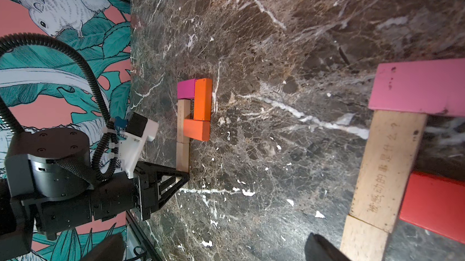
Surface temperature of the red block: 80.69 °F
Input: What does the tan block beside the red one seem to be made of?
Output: It looks like it's made of bare wood.
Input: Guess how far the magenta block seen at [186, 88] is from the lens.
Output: about 12.9 inches
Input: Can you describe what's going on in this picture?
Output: A black robot arm with a gripper and a curving ribbed hose reaches over a dark, marbled surface with pale veins. Pink, orange, red and plain wood-coloured blocks are laid out in two groups, one near the arm and one closer to the camera. Along the left side there is a pink and teal pattern of large leaves.
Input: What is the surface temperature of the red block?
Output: The red block's surface temperature is 80.69 °F.
